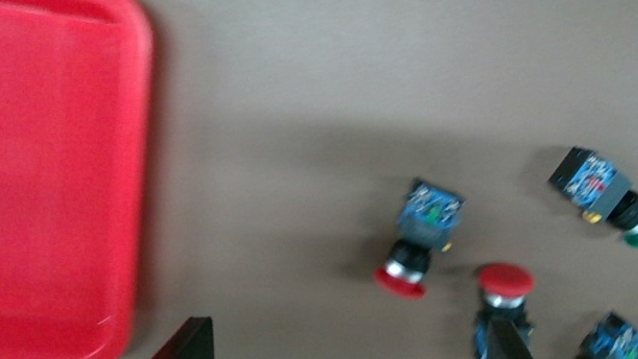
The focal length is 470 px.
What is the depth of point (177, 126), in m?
0.321
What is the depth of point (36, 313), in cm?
33.6
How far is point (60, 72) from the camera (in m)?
0.311
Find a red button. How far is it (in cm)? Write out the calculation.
Pixel: (506, 280)
Opposite edges: (480, 280), (534, 280)
Size in pixels = 534 - 480 = 54 px
Actual size ≈ 3.9 cm
Depth = focal length · actual size / size in pixels = 470 · 3.9 / 54 = 33.9 cm
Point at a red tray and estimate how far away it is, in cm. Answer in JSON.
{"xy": [71, 36], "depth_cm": 30.7}
